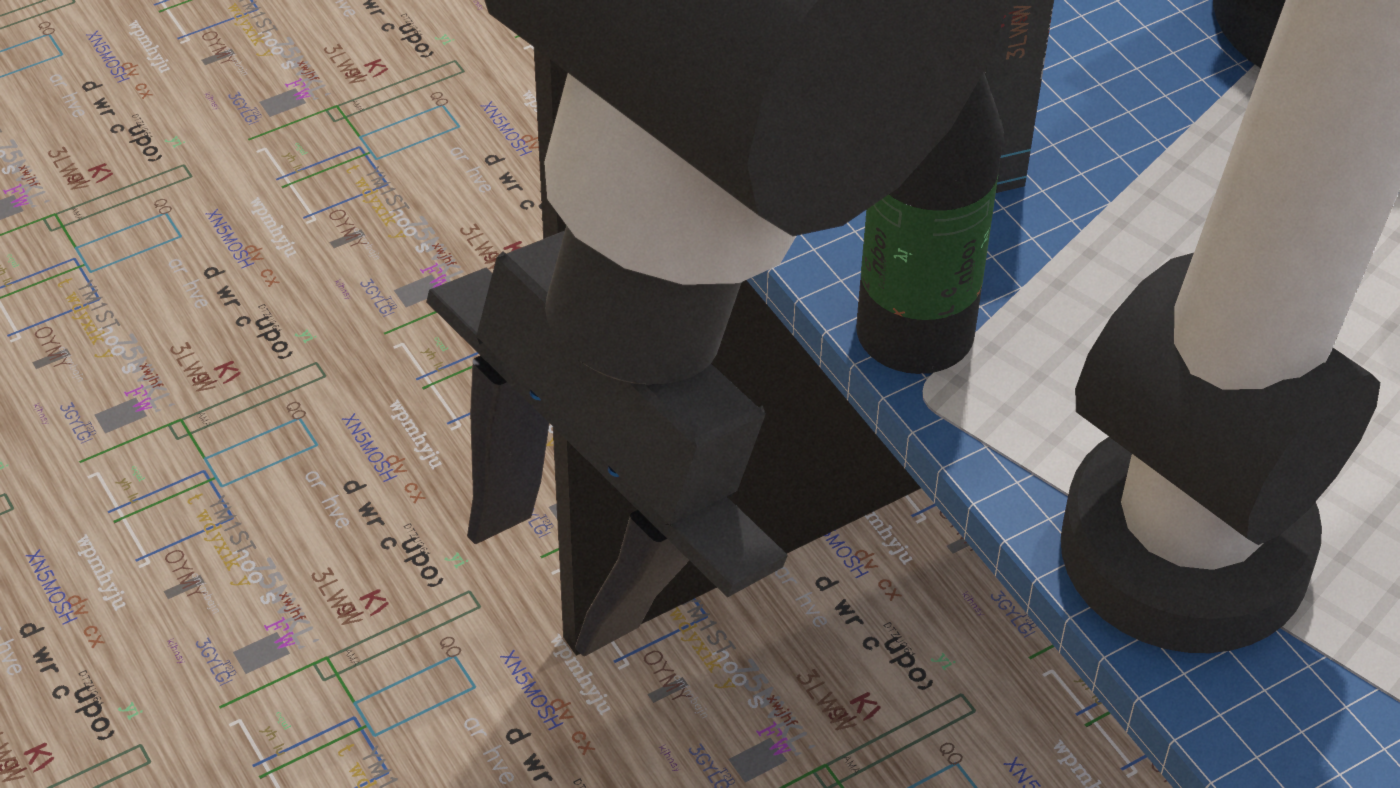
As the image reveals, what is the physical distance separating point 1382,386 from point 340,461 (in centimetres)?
97.4

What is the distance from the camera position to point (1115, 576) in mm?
1122

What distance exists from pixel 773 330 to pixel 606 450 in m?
1.041

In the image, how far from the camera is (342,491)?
1.969 metres

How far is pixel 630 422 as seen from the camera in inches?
26.45

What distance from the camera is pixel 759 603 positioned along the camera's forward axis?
1.904 metres

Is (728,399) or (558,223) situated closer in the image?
(728,399)

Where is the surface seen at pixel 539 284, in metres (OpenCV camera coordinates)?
(-0.044, -0.030, 0.684)

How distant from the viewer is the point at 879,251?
1.194 meters

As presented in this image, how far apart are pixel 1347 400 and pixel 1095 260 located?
0.266 metres

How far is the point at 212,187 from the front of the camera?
218.5 cm

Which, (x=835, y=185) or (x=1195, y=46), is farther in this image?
(x=1195, y=46)

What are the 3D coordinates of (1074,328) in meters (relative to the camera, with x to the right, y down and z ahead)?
(0.189, -0.033, 1.265)

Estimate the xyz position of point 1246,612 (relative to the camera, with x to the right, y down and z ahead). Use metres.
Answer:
(0.243, 0.097, 1.113)

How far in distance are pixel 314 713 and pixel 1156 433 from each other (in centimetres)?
93.2

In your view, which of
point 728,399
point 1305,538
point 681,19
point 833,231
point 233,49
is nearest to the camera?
point 681,19

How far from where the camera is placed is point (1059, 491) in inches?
47.19

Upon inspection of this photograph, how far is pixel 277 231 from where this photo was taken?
2.152m

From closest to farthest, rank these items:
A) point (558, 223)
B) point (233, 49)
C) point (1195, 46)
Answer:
1. point (1195, 46)
2. point (558, 223)
3. point (233, 49)

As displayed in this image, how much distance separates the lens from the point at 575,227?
626 millimetres

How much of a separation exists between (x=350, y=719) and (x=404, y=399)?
308 mm
